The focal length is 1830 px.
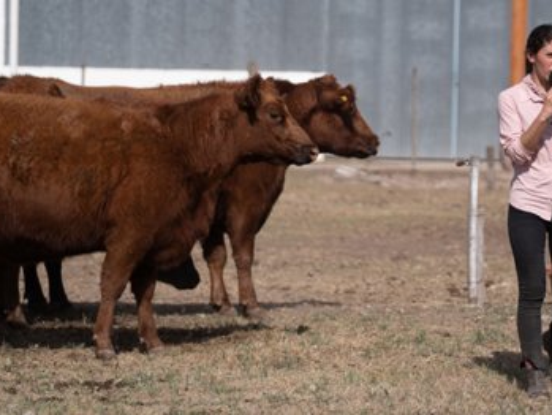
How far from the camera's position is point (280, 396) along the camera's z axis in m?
9.67

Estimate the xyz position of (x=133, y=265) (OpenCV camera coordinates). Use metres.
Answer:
(-0.87, 0.35, 11.24)

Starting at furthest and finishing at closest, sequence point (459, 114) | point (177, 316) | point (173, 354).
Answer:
1. point (459, 114)
2. point (177, 316)
3. point (173, 354)

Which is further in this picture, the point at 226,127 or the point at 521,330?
the point at 226,127

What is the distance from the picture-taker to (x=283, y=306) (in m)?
14.6

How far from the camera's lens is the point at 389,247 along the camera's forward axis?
1992cm

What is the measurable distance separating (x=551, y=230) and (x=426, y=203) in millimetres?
15845

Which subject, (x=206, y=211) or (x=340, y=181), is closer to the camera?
(x=206, y=211)

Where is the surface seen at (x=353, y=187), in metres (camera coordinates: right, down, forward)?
(1.15, -0.29, 27.21)

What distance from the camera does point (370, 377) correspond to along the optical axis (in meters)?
10.3

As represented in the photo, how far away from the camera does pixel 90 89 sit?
14.1 meters

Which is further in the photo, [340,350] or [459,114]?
[459,114]

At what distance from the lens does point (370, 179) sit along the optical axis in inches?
1125

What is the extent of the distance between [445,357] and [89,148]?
2491 millimetres

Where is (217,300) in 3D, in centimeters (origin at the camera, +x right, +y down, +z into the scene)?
(-44, 70, 1396)

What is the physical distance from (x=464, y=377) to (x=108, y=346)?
2208mm

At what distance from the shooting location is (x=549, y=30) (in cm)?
936

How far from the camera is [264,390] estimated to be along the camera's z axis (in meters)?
9.87

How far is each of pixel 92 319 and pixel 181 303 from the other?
5.15ft

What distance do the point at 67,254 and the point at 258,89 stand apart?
66.6 inches

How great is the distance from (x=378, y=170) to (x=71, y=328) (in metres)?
17.4

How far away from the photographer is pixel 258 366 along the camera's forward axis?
34.9 ft

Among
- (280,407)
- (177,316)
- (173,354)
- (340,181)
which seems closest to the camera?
(280,407)
